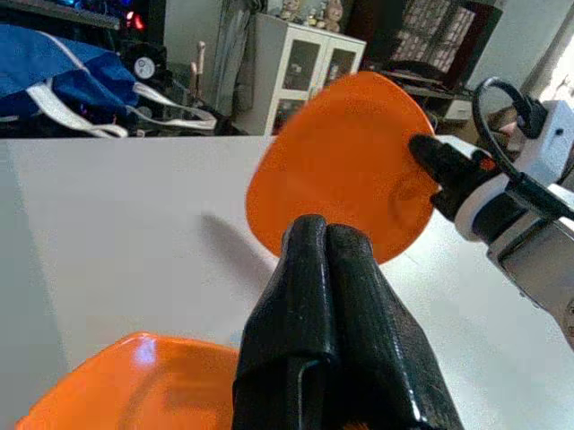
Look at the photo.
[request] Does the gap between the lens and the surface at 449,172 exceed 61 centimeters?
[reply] No
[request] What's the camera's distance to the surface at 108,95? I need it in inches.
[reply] 27.4
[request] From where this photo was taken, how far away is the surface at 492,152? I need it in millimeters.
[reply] 258
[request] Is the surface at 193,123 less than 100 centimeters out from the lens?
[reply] Yes
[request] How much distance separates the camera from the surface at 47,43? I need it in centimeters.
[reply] 61.5
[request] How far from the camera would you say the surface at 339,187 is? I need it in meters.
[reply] 0.377
